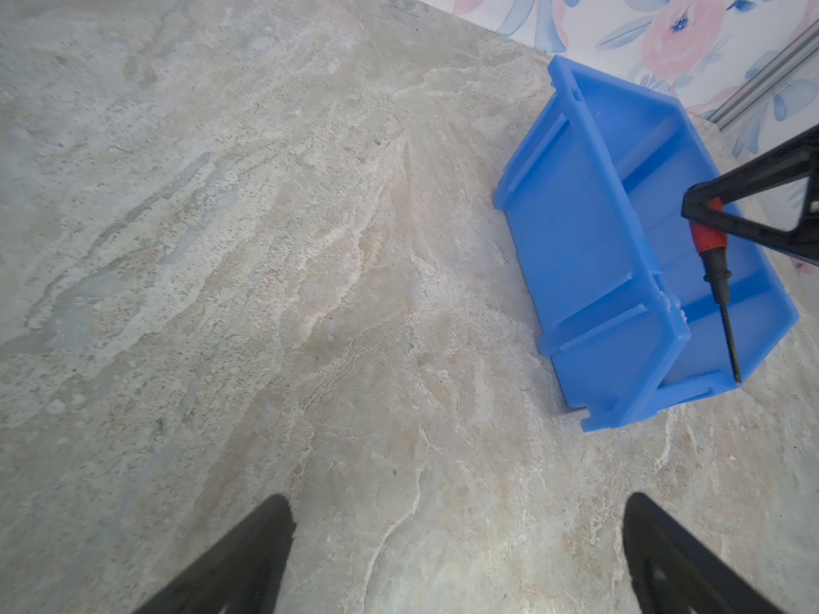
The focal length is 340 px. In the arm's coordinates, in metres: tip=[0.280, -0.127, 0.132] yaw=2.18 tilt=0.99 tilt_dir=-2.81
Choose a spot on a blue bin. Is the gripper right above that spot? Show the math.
Blue bin: pixel (617, 361)
Where the gripper would land: (373, 507)
Gap right in the image ≈ 0.130 m
Gap up in the image ≈ 0.075 m
Image right, in the arm's axes = (cos(yaw), sin(yaw)) = (cos(2.18), sin(2.18)) = (-0.572, 0.820)
Image up, in the arm's axes = (-sin(yaw), cos(yaw)) = (-0.820, -0.572)
Move = gap right × image right + gap up × image up = 0.130 × (-0.572, 0.820) + 0.075 × (-0.820, -0.572) = (-0.136, 0.064) m
Target = tip + move = (0.280, -0.127) + (-0.136, 0.064) = (0.144, -0.063) m
Distance to move = √((-0.136)² + 0.064²) = 0.150 m
Lined up (within 0.02 m)? 0.150 ≥ 0.02, so no
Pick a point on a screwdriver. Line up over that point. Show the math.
Screwdriver: pixel (709, 239)
Where the gripper would land: (373, 507)
Gap right in the image ≈ 0.180 m
Gap up in the image ≈ 0.145 m
Image right, in the arm's axes = (cos(yaw), sin(yaw)) = (cos(2.18), sin(2.18)) = (-0.572, 0.820)
Image up, in the arm's axes = (-sin(yaw), cos(yaw)) = (-0.820, -0.572)
Move = gap right × image right + gap up × image up = 0.180 × (-0.572, 0.820) + 0.145 × (-0.820, -0.572) = (-0.222, 0.065) m
Target = tip + move = (0.280, -0.127) + (-0.222, 0.065) = (0.058, -0.062) m
Distance to move = √((-0.222)² + 0.065²) = 0.231 m
Lined up before moving (within 0.02 m)? 0.231 ≥ 0.02, so no
